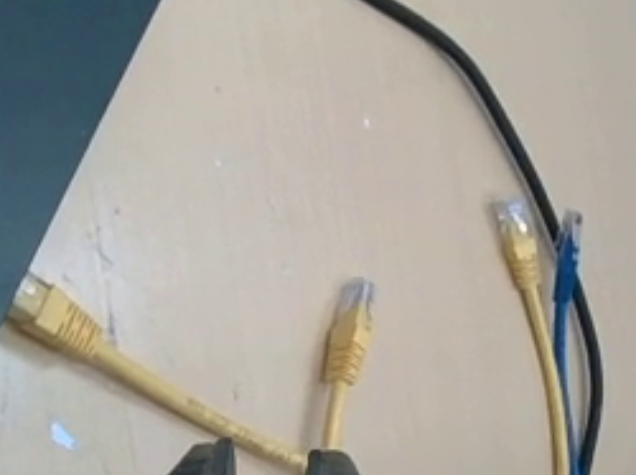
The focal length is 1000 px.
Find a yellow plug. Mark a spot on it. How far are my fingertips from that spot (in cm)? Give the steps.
Where the fingertips would meet: at (271, 465), depth ≈ 14.9 cm
Yellow plug: at (349, 328), depth ≈ 37.3 cm
Ahead = object depth − fingertip depth = 37.3 − 14.9 = 22.4 cm
Right of the fingertips ≈ 2.1 cm
Down from the fingertips ≈ -2.7 cm
Distance = √(ahead² + right² + down²) = √(22.4² + 2.1² + (-2.7)²) = 22.7 cm
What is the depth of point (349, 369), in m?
0.37
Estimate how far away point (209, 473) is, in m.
0.13
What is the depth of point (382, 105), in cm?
41.8
